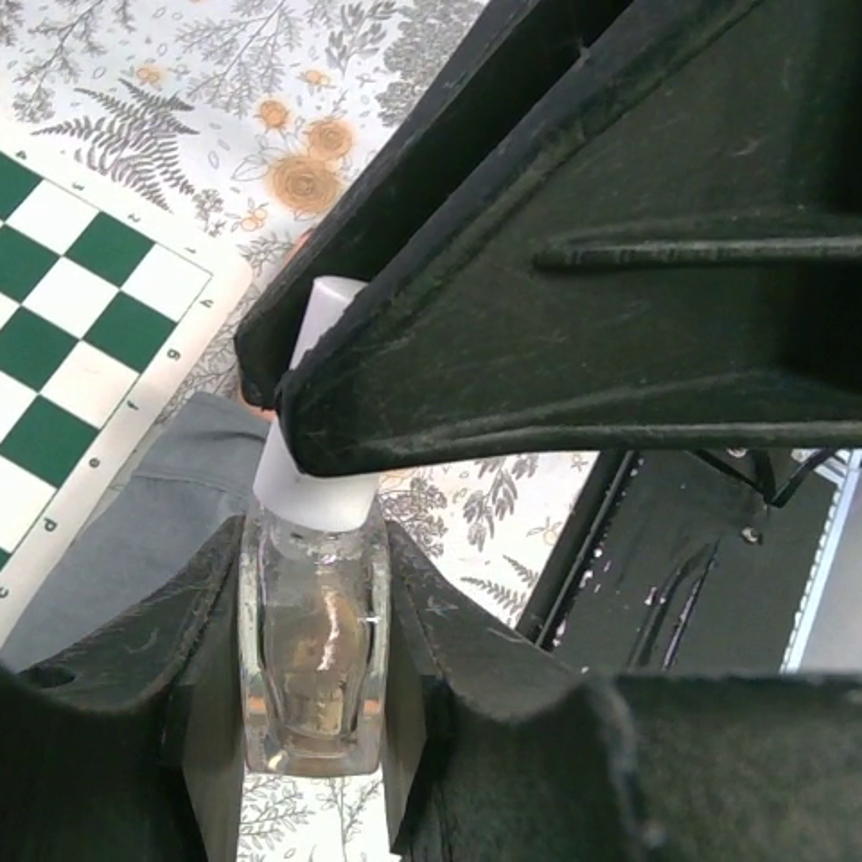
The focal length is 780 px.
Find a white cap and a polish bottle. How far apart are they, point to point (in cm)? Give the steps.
White cap: pixel (324, 503), depth ≈ 10.7 cm
Polish bottle: pixel (313, 566), depth ≈ 10.7 cm
Gap in the image plane ≈ 0.9 cm
Depth gap = 10.7 − 10.7 = 0.0 cm
Straight-line distance = √(gap in the image plane² + depth gap²) = √(0.9² + 0.0²) = 0.9 cm
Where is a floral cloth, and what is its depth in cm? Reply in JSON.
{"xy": [228, 103], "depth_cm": 48.5}
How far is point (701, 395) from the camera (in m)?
0.098
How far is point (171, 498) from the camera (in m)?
0.341
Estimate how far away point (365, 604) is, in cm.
10.5
